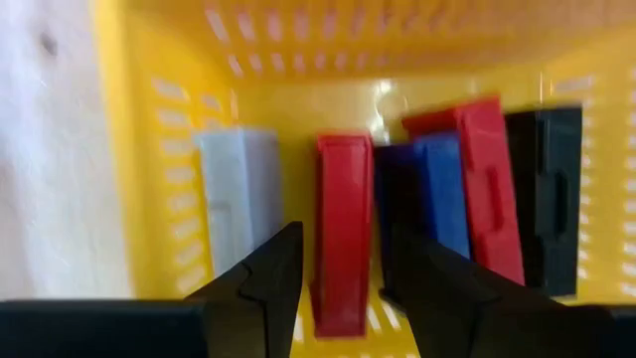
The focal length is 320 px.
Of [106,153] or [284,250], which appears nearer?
[284,250]

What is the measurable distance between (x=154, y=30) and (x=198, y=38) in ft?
0.039

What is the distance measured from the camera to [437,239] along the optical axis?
0.098m

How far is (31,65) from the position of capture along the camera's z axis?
115 millimetres

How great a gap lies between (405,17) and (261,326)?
80mm

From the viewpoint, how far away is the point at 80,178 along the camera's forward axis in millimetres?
121

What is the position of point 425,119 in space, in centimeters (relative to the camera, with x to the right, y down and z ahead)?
(3.6, -2.1, 10.9)

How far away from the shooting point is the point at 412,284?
0.088 metres

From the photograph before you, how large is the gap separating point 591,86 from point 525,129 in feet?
0.117

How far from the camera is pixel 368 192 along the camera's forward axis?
95 mm

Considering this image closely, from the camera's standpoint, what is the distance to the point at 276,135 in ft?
0.394

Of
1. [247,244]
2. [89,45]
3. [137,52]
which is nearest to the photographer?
[137,52]

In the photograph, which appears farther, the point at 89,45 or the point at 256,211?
the point at 89,45

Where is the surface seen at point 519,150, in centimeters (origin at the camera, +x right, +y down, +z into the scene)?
(6.6, -1.0, 10.6)

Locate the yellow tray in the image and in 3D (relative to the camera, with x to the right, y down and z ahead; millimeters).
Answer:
(159,199), at (-38, 4, 78)

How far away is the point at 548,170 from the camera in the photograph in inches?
3.92

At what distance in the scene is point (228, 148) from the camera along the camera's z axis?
87 mm

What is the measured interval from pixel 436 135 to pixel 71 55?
0.132m
